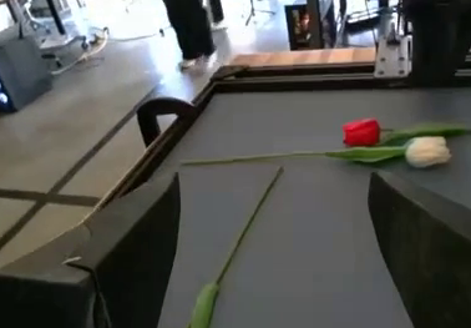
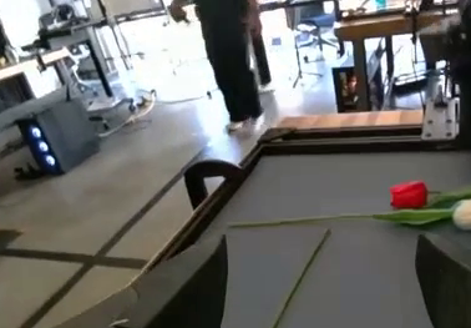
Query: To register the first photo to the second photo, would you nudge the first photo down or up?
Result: down
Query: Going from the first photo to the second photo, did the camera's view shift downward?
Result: no
